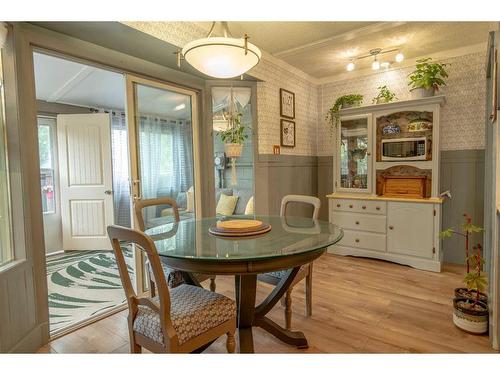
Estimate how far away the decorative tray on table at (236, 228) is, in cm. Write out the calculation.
Edges: (209, 228), (271, 228)
Actual size ~ 36.5 cm
Size in pixels = 271 - 209 = 62 px
Focal length ~ 300 px
Distance = focal length * actual size / size in pixels = 300 * 36.5 / 62 = 176.6 cm
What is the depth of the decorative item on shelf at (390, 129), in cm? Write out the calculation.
Edges: (382, 129), (400, 129)
Actual size ~ 21.3 cm
Size in pixels = 400 - 382 = 18 px
Distance = focal length * actual size / size in pixels = 300 * 21.3 / 18 = 355.0 cm
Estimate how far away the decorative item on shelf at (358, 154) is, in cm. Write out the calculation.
Edges: (349, 154), (366, 154)
Actual size ~ 21.5 cm
Size in pixels = 366 - 349 = 17 px
Distance = focal length * actual size / size in pixels = 300 * 21.5 / 17 = 379.4 cm
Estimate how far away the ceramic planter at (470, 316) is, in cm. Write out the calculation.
Edges: (452, 315), (488, 315)
Actual size ~ 24.5 cm
Size in pixels = 488 - 452 = 36 px
Distance = focal length * actual size / size in pixels = 300 * 24.5 / 36 = 204.2 cm
